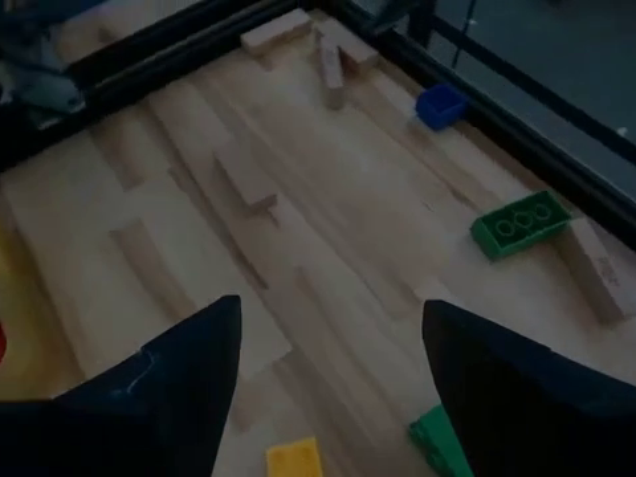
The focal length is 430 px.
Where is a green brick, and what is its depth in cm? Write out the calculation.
Location: (521, 224)
Opposite edges: (477, 243), (562, 207)
Apparent size = √((562 − 477)² + (243 − 207)²) = 92 px
Physical size ≈ 6.9 cm
Distance from the camera = focal length × physical size / apparent size = 430 × 6.9 / 92 = 32.2 cm
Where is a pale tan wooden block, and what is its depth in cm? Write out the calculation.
Location: (579, 245)
Opposite edges: (570, 225), (619, 321)
Apparent size = √((619 − 570)² + (321 − 225)²) = 108 px
Physical size ≈ 7.3 cm
Distance from the camera = focal length × physical size / apparent size = 430 × 7.3 / 108 = 29.1 cm
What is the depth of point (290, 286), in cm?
33.4
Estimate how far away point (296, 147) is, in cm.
39.9
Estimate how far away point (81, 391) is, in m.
0.062
